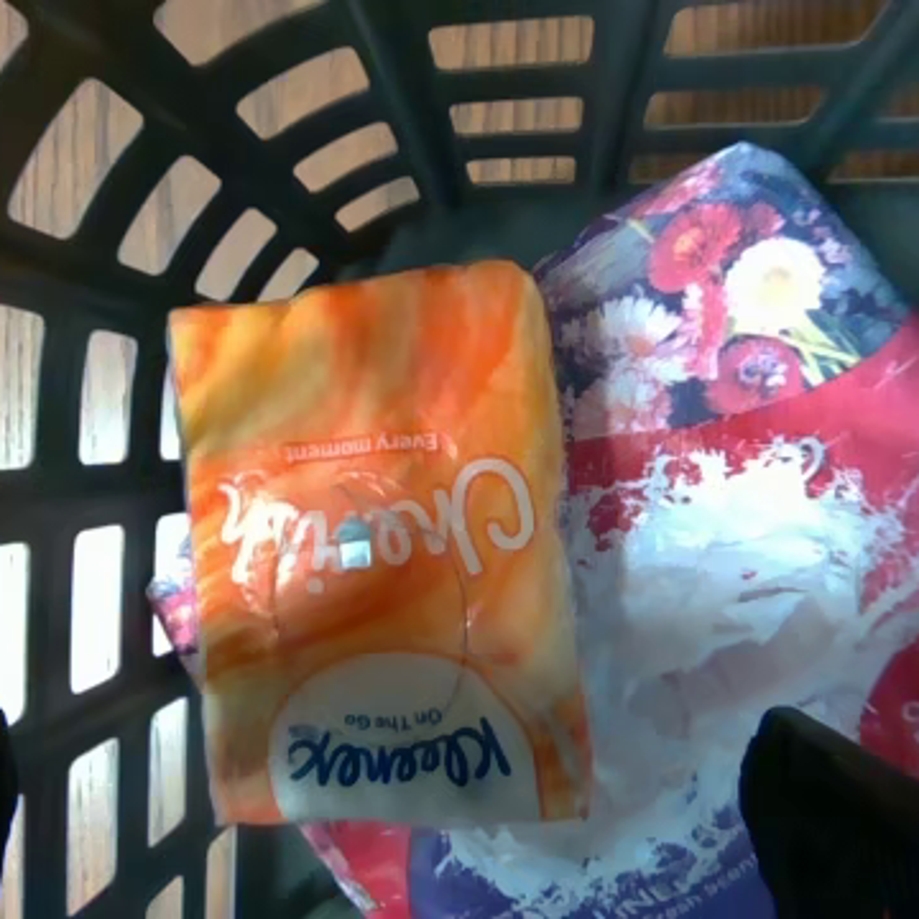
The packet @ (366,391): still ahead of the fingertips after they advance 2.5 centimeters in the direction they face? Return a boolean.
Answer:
true
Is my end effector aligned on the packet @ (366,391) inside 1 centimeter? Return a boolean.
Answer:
false
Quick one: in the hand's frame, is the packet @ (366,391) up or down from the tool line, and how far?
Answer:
up: 3.0 centimeters
